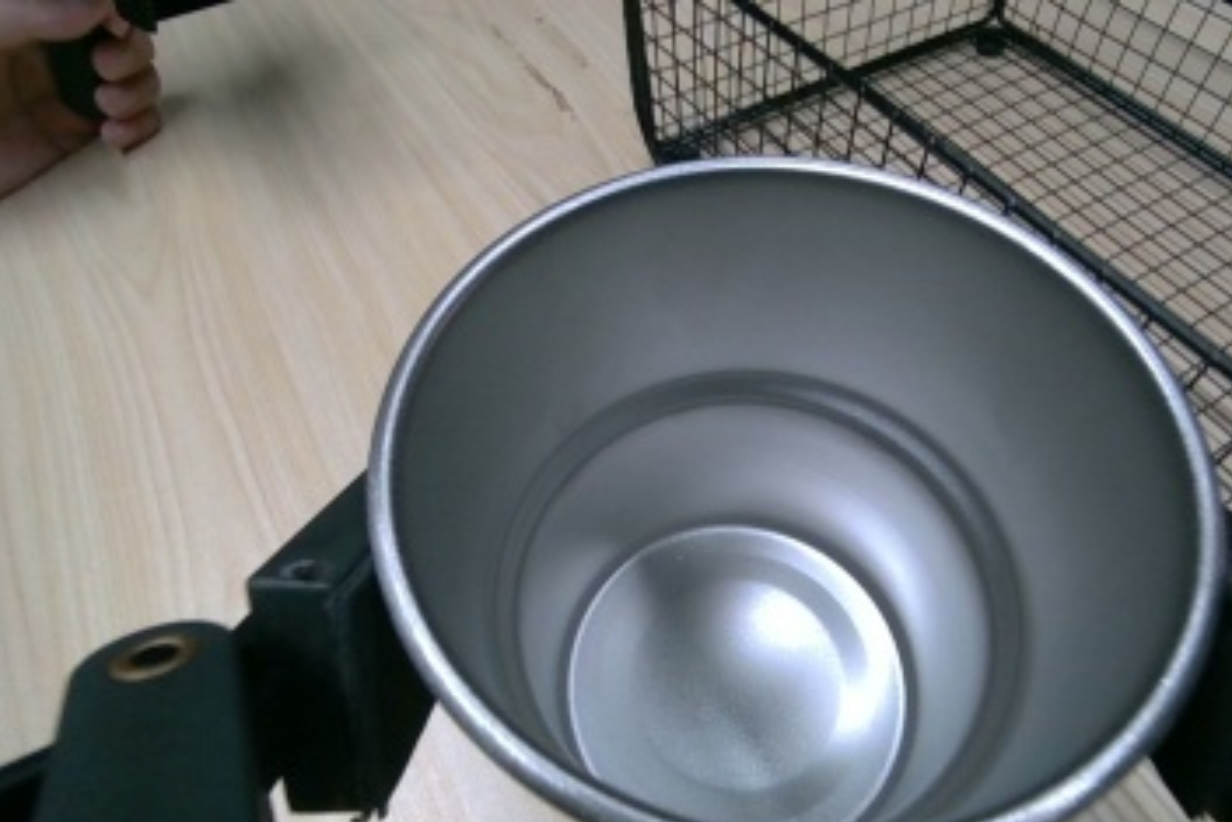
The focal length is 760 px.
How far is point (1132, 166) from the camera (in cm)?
32.4
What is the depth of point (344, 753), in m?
0.066
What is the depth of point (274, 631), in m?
0.063
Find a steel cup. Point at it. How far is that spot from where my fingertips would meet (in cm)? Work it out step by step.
Where the fingertips would meet: at (740, 478), depth ≈ 11.2 cm
Steel cup: at (782, 526), depth ≈ 11.5 cm
Forward = object depth - fingertip depth = 11.5 - 11.2 = 0.3 cm
Right of the fingertips ≈ 0.7 cm
Down from the fingertips ≈ 0.8 cm
Distance = √(forward² + right² + down²) = √(0.3² + 0.7² + 0.8²) = 1.1 cm
